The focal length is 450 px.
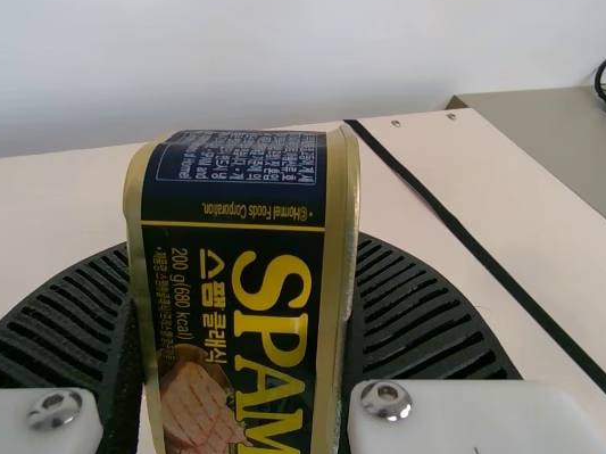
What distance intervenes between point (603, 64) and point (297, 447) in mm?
1191

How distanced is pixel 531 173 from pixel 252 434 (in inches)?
26.14

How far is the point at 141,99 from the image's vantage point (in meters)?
0.45

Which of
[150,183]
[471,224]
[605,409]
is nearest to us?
[150,183]

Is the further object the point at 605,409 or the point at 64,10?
the point at 605,409

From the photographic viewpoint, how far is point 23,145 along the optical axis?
40.7 centimetres

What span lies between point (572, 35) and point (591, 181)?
316 millimetres

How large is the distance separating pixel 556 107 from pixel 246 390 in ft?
3.25

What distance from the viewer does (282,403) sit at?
0.10m

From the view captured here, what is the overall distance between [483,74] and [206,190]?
81.4cm

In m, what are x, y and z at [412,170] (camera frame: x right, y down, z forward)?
(0.135, -0.071, 0.559)

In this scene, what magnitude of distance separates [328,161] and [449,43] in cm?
66.2

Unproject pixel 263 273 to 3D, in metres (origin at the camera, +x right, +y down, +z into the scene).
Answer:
(-0.008, 0.010, 0.092)

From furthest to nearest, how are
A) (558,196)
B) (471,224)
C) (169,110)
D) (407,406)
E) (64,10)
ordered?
(558,196) → (471,224) → (169,110) → (64,10) → (407,406)

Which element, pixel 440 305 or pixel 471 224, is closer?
pixel 440 305

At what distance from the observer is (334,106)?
0.62 meters

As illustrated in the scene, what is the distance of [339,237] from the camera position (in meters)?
0.09

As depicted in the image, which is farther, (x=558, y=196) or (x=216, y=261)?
(x=558, y=196)

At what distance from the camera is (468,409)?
66 mm

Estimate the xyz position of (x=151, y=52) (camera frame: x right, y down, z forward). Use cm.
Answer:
(-14.4, -16.5, 41.4)

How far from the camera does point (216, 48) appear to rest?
1.473 ft

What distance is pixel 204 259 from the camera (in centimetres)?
9.1

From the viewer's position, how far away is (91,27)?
36.7cm
